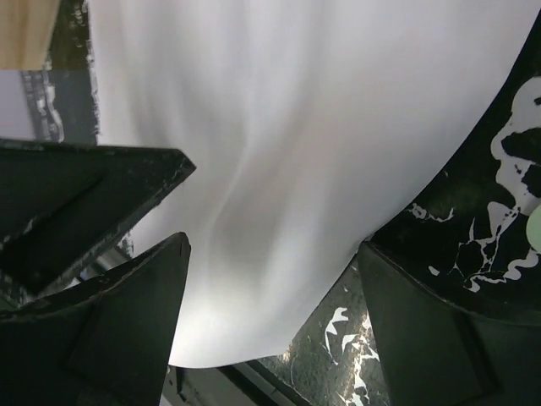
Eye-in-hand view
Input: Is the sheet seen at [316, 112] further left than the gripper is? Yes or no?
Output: No
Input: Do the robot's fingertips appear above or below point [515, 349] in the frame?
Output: Above
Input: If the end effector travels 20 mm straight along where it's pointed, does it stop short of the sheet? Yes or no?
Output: Yes
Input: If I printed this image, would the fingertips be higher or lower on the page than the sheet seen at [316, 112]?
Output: Lower
